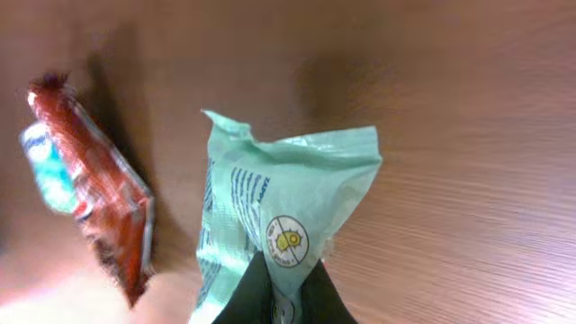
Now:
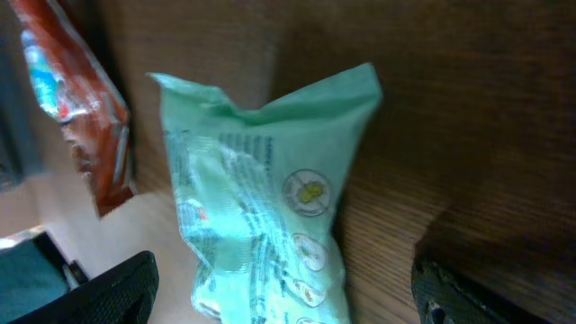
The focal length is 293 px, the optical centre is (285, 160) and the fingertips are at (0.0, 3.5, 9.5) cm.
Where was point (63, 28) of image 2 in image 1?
[87, 131]
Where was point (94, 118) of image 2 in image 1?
[113, 208]
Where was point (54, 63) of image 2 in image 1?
[77, 164]
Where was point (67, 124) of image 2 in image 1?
[86, 219]
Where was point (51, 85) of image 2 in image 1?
[66, 183]
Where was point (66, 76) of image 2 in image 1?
[89, 175]
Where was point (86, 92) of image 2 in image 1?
[107, 185]
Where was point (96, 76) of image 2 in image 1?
[119, 169]
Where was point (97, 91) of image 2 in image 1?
[118, 182]
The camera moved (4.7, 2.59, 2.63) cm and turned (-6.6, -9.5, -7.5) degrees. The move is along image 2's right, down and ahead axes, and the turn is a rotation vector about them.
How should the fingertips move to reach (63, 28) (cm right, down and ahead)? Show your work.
In image 1: (87, 131)
Lens distortion: small
With the camera's turn undone = (87, 131) rotated by (6.6, 9.5, 7.5) degrees = (155, 80)
Shift in x = 155 - 63 = 92 px
Pixels from centre = 155 - 285 = -130 px
Depth = (focal length · move right - pixels from centre · move ahead) / shift = (293 · 4.7 - (-130) · 2.63) / 92 = (1377.1 - (-341.9)) / 92 = 1719 / 92 = 18.7 cm
Right of the camera ≈ -14.4 cm
Down from the camera ≈ -8.6 cm
Offset = (right, down, depth) - fingertips = (-14.4, -8.6, 18.7) - (0.0, 3.5, 9.5) = (-14.4, -12.1, 9.2) cm
Is that point where the fingertips would close? no
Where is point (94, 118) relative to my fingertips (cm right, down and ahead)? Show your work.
In image 1: (113, 208)
Lens distortion: small
With the camera's turn undone = (113, 208) rotated by (6.6, 9.5, 7.5) degrees = (172, 154)
Shift in x = 172 - 94 = 78 px
Pixels from centre = 172 - 285 = -113 px
Depth = (focal length · move right - pixels from centre · move ahead) / shift = (293 · 4.7 - (-113) · 2.63) / 78 = (1377.1 - (-297.19)) / 78 = 1674.29 / 78 = 21.5 cm
Right of the camera ≈ -14.2 cm
Down from the camera ≈ -3.2 cm
Offset = (right, down, depth) - fingertips = (-14.2, -3.2, 21.5) - (0.0, 3.5, 9.5) = (-14.2, -6.7, 12.0) cm
Is that point where the fingertips would close? no
